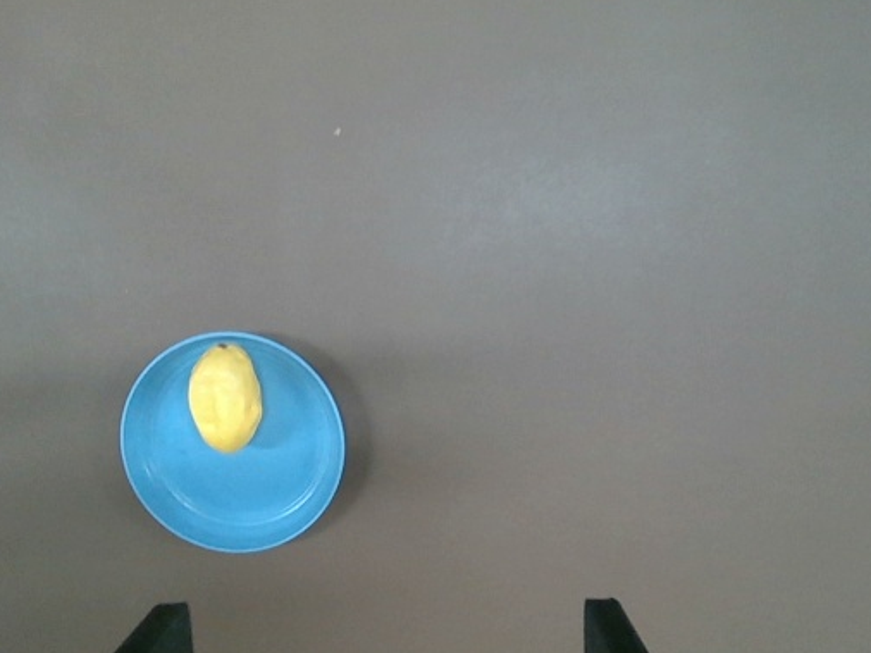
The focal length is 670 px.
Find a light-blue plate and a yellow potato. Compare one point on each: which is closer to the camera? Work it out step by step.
Light-blue plate: at (253, 497), depth ≈ 60.2 cm
Yellow potato: at (224, 388), depth ≈ 53.2 cm
Comparison: 53.2 < 60.2
Closer: yellow potato
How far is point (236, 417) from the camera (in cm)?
53.9
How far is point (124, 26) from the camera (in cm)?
54.9
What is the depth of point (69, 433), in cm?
60.4
